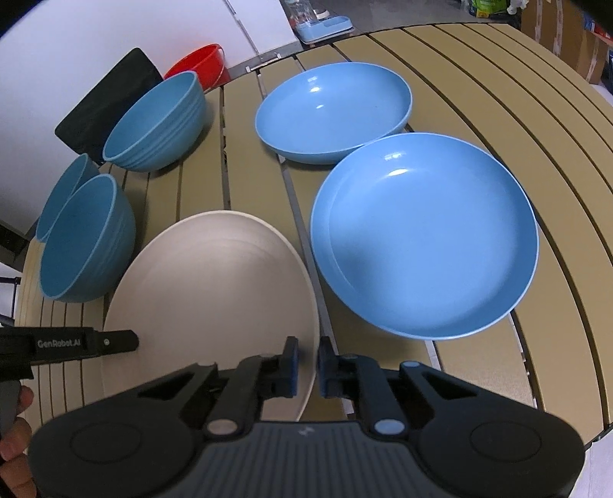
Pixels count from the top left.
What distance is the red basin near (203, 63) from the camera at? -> 93.6 centimeters
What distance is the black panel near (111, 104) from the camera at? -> 56.2 centimeters
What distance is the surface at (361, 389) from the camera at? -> 7.3 centimeters
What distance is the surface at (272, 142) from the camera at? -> 22.2 centimeters
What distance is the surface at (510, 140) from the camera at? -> 18.2 centimeters
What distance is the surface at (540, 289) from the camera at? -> 14.2 centimeters
